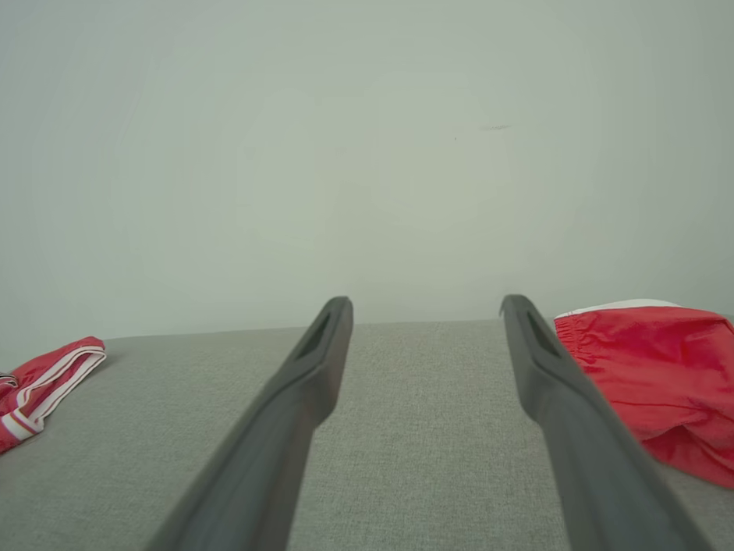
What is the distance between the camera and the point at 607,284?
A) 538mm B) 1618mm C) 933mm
A
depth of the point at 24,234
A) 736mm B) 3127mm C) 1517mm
A
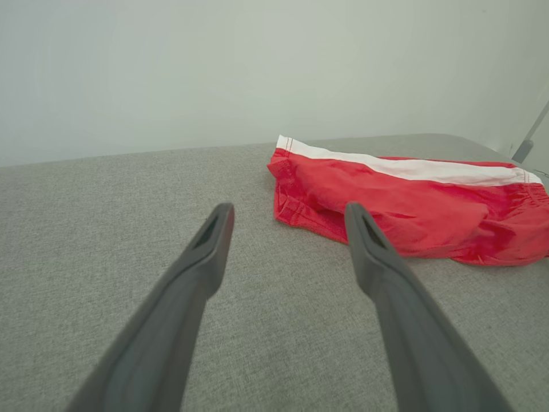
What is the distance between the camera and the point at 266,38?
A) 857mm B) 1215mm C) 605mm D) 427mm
D
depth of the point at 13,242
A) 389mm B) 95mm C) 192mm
C
